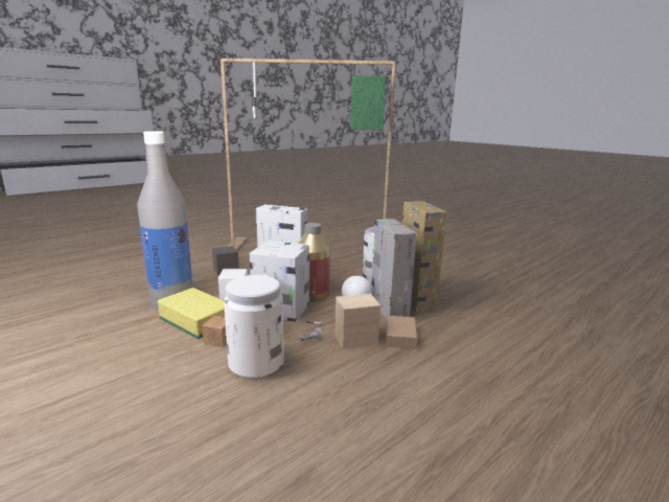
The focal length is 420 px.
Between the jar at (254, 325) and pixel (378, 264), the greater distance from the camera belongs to pixel (378, 264).
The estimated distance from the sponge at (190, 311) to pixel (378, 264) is thirty-two centimetres.
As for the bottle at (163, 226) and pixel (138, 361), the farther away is the bottle at (163, 226).
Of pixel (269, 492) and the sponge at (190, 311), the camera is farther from the sponge at (190, 311).
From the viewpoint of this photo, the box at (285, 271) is sixty-eight centimetres away.
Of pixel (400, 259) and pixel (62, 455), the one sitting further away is pixel (400, 259).
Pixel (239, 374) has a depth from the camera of fifty-six centimetres.
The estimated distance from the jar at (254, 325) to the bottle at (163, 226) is twenty-eight centimetres.
